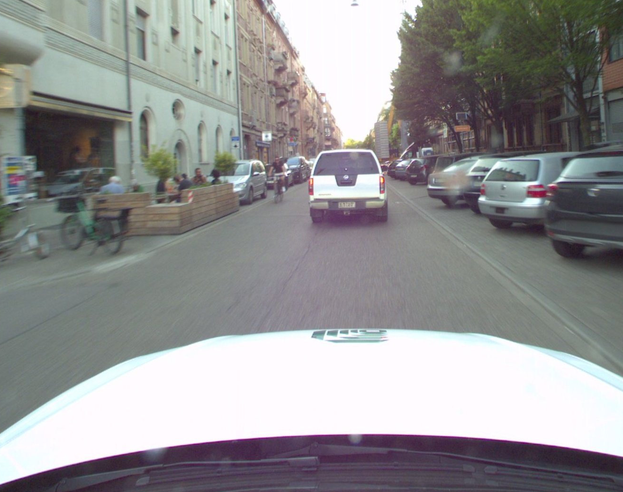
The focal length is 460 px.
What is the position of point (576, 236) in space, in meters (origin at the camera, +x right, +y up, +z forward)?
(3.32, 0.12, 5.60)

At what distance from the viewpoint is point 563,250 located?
6265 mm

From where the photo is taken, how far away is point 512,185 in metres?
7.91

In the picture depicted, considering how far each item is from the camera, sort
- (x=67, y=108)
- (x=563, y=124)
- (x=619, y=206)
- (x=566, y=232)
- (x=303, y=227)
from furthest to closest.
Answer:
1. (x=563, y=124)
2. (x=67, y=108)
3. (x=303, y=227)
4. (x=566, y=232)
5. (x=619, y=206)

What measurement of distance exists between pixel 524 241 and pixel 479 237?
0.82 metres

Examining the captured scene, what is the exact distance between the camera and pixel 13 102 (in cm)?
937

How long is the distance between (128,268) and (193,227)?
405cm

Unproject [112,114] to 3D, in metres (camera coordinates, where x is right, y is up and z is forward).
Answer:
(-6.23, 4.13, 14.46)

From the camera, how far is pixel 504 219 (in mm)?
8235

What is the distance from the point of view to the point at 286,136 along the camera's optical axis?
47690 millimetres

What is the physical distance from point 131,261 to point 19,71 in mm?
5141

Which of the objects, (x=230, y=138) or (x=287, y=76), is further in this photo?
(x=287, y=76)

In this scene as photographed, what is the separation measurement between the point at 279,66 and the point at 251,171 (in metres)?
31.0

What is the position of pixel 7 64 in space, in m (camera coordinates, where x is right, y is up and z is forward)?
(-6.34, 3.78, 9.54)

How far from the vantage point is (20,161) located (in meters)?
10.6

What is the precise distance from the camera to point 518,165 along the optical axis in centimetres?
799

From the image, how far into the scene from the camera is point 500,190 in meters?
8.22

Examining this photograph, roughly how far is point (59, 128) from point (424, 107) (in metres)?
25.5

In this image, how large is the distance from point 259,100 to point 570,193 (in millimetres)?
34441

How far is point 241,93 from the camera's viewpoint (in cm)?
3075

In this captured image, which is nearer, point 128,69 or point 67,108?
point 67,108

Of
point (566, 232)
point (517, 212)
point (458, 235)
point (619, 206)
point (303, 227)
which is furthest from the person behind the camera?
point (303, 227)

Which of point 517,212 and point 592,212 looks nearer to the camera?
point 592,212
